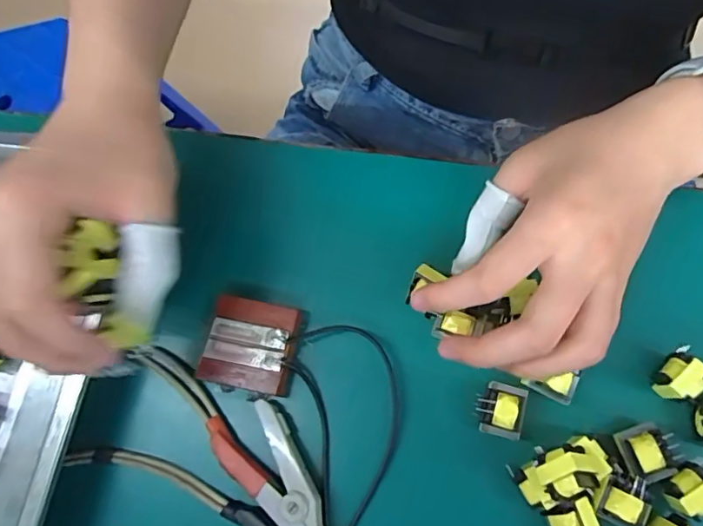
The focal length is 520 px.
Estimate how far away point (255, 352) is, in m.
0.285
